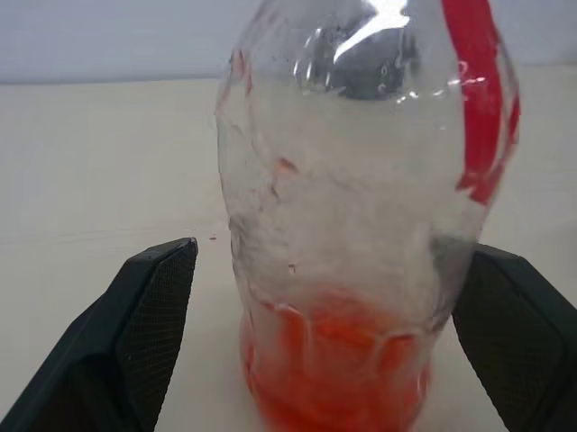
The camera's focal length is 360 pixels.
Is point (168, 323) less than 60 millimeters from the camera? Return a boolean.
false

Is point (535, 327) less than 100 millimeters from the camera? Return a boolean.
true

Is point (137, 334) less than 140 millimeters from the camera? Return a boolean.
true

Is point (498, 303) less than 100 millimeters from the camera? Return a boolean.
true

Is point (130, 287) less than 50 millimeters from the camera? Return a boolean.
false

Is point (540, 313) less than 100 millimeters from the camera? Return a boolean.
true

